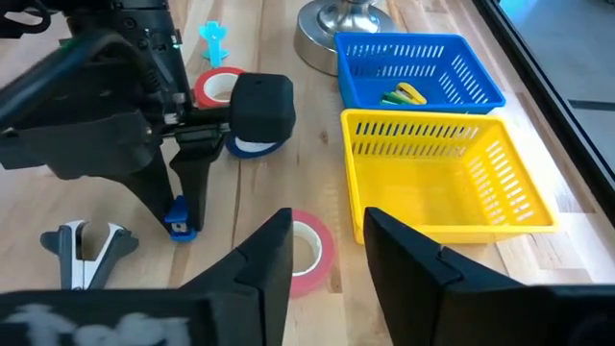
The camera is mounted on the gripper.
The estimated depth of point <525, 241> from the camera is 0.281 m.
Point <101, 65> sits 0.145 m from the camera.
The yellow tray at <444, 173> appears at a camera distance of 0.313 m.
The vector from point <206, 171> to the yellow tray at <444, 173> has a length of 0.229 m.
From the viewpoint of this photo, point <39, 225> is 0.245 m away.
